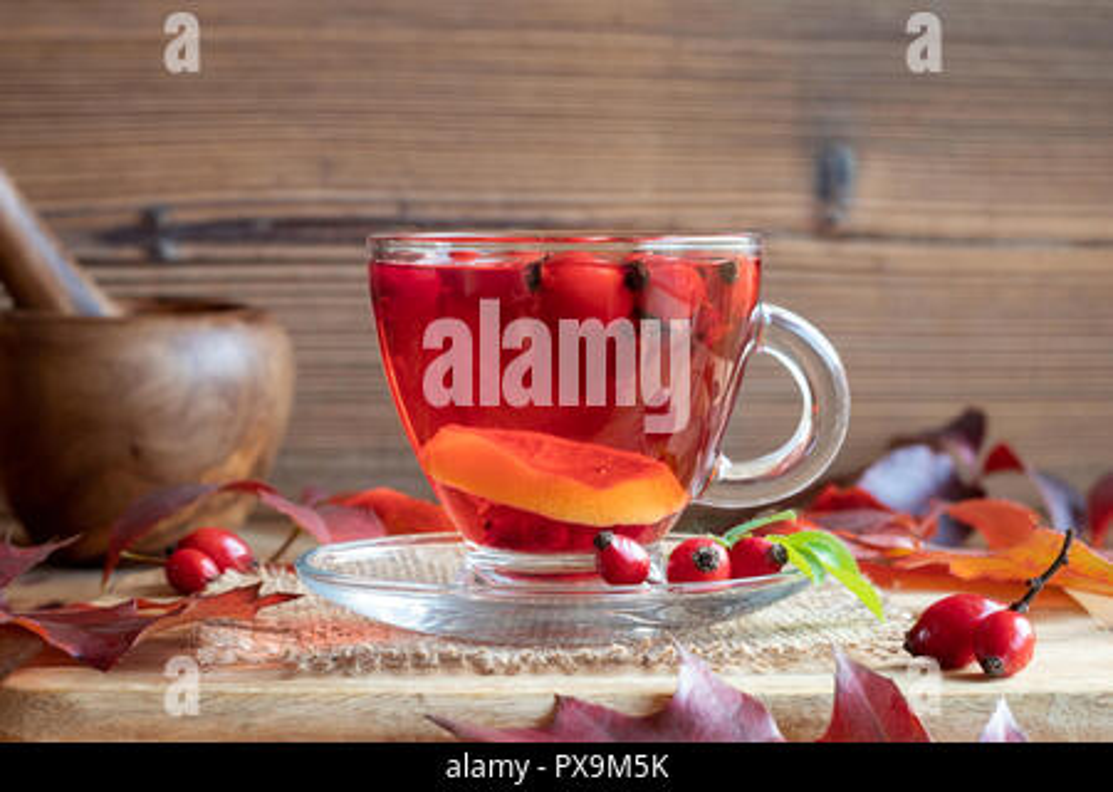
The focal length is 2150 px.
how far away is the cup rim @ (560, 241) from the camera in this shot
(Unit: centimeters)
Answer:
~47.4 cm
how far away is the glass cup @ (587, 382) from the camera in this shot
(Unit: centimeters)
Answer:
~47.9 cm
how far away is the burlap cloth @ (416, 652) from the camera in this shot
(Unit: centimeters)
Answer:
~45.5 cm
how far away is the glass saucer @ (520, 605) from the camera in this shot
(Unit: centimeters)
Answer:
~44.9 cm
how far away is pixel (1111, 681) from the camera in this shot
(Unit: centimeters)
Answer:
~44.8 cm
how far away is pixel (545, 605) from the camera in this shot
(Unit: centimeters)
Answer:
~44.9 cm
